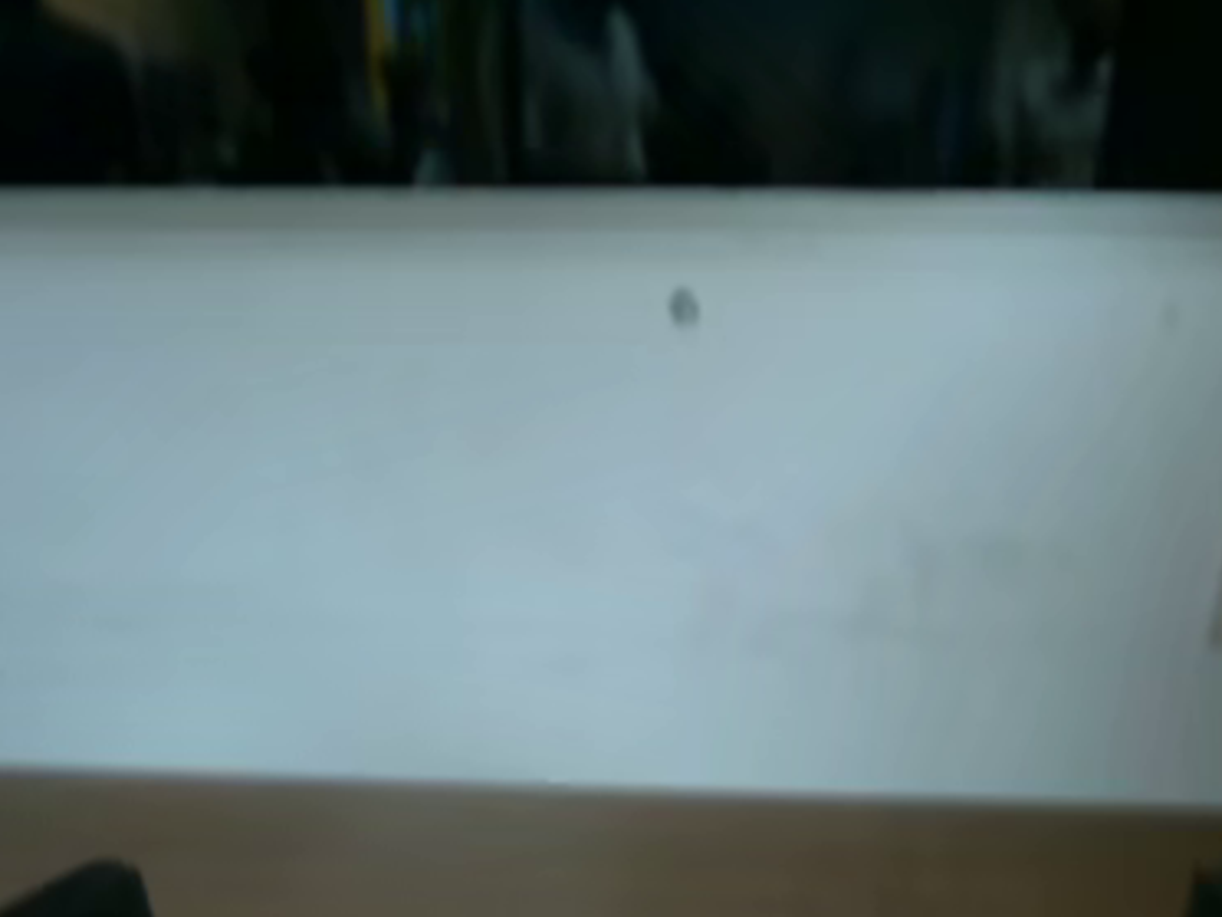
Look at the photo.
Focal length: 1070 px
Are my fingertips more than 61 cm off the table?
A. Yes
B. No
B.
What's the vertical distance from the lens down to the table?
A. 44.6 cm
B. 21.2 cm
A.
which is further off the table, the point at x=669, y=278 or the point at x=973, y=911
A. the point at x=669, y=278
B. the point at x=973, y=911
A.
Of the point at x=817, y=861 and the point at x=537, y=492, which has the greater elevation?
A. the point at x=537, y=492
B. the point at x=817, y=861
A.
